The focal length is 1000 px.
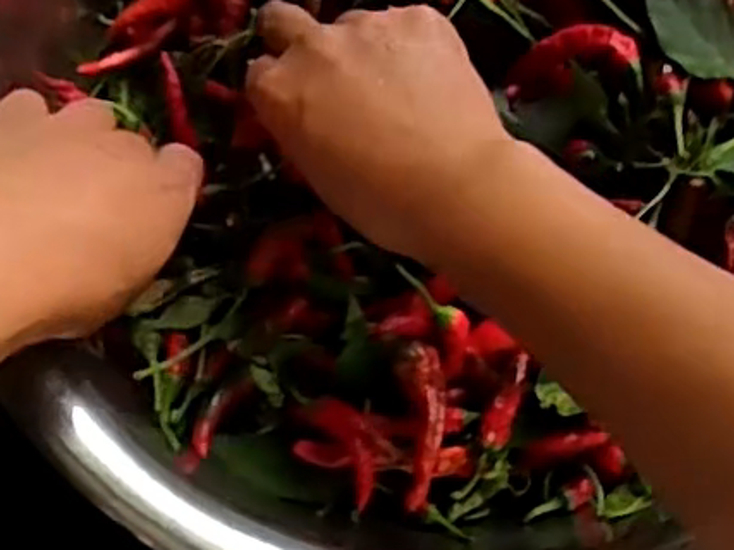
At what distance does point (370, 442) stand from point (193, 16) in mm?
203

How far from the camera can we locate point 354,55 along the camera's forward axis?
1.164 ft

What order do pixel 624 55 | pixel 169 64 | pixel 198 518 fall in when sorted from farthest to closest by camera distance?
pixel 169 64 > pixel 624 55 > pixel 198 518

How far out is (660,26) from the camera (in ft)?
1.28

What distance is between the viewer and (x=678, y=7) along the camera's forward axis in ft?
1.28

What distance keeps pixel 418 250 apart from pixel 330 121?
54 mm

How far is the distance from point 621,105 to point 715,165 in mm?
48

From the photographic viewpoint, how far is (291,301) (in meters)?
0.41

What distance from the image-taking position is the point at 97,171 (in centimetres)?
32.3

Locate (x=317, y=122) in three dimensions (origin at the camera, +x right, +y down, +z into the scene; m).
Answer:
(-0.017, -0.051, 0.349)

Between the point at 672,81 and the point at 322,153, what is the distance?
0.14m

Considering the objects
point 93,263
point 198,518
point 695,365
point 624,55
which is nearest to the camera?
point 695,365

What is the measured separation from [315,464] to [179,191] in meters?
0.12

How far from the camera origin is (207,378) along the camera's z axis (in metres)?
0.41

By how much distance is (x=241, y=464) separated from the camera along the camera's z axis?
406 millimetres

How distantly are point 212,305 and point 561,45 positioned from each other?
17.0cm

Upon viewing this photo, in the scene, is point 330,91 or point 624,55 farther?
point 624,55

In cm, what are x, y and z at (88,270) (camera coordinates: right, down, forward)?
(-8.2, -0.1, 29.8)

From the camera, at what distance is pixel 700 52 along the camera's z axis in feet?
1.28

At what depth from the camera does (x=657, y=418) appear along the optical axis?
0.28m

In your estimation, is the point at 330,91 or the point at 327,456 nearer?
the point at 330,91

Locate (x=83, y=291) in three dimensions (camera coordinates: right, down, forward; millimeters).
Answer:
(-83, 5, 297)

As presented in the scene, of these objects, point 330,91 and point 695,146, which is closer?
point 330,91
